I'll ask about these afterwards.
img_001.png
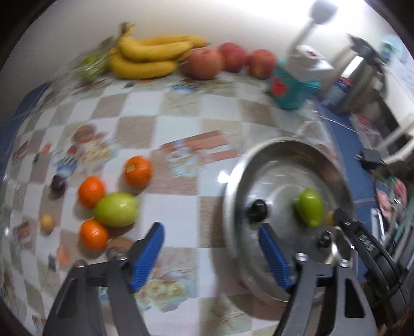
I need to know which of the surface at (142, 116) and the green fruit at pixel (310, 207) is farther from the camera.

the surface at (142, 116)

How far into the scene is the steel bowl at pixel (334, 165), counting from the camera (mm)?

about 205 millimeters

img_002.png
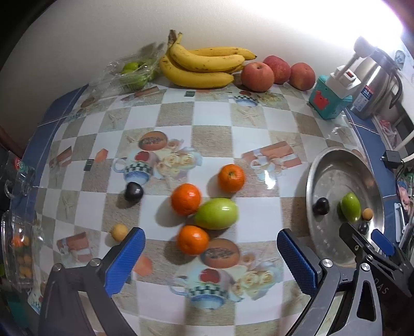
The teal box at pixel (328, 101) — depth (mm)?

about 241 millimeters

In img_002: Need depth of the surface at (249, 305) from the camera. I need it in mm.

about 160 millimeters

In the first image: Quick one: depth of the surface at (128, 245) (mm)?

about 157 millimeters

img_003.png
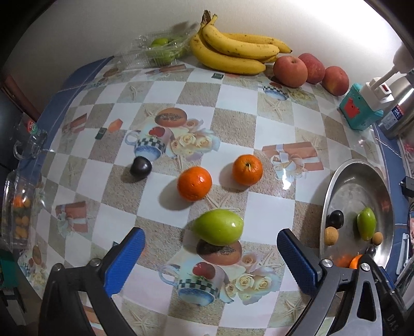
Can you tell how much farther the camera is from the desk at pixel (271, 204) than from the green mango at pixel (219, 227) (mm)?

about 39 millimeters

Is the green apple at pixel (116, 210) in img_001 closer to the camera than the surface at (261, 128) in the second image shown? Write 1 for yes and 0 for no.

1

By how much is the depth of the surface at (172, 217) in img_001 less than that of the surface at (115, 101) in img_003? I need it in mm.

72 millimeters

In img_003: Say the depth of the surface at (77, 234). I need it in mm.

about 176 millimeters

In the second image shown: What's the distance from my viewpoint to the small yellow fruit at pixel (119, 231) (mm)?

about 174 millimeters

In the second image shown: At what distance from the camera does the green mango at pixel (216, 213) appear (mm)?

about 173 millimeters

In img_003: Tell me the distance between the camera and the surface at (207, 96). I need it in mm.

about 241 millimeters

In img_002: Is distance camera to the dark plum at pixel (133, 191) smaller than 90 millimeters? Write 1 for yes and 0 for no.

0

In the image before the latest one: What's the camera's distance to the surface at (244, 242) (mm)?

about 193 millimeters

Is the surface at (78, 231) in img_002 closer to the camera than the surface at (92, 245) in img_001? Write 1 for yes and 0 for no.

0

